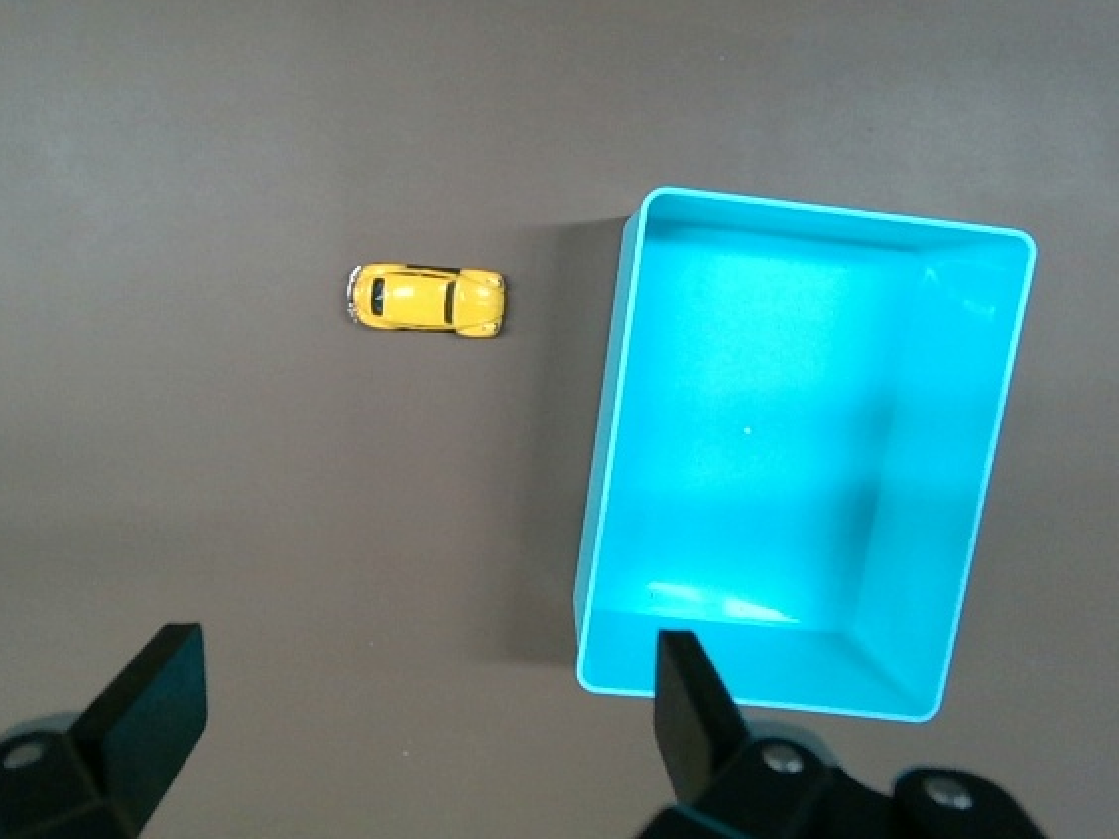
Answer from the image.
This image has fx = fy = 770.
A grasp on the car requires a jaw opening of about 42 millimetres.
In this image, the depth of the car is roughly 528 millimetres.
The overall length of the car works out to 111 millimetres.
The estimated depth of the bin from the camera is 469 millimetres.
